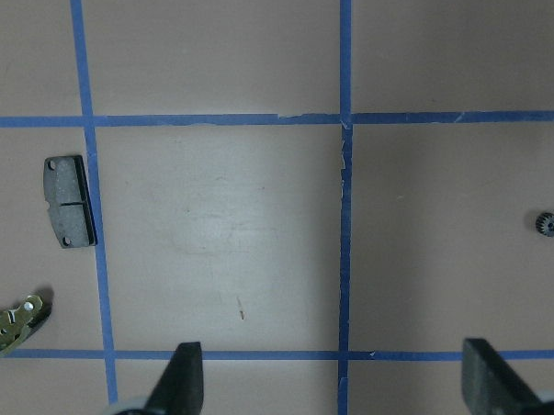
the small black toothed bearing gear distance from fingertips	0.33 metres
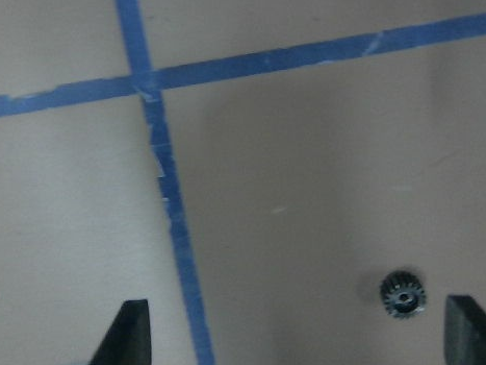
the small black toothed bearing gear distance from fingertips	0.11 metres
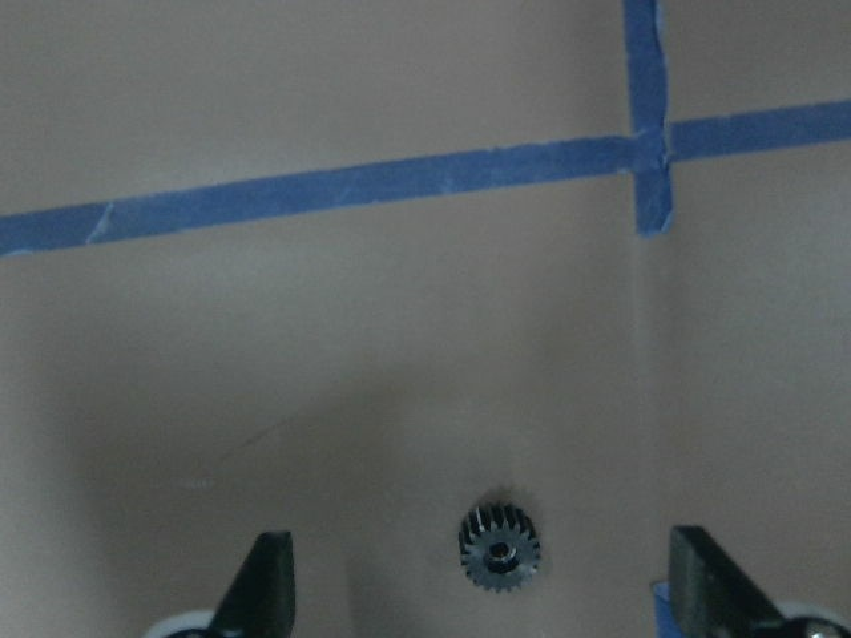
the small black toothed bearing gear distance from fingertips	0.01 metres
